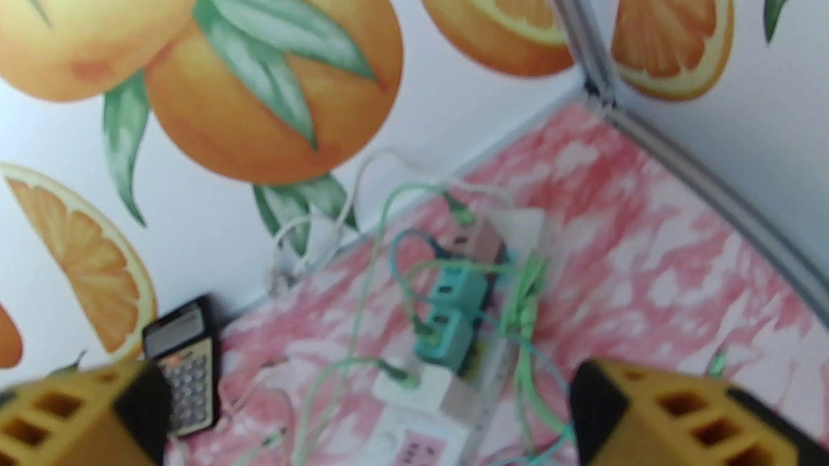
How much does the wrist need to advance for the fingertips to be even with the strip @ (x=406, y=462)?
About 10.0 cm along the axis.
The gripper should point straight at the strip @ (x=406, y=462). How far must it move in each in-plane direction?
Needs 2.3 cm to the right and 23.1 cm down to point at the strip @ (x=406, y=462).
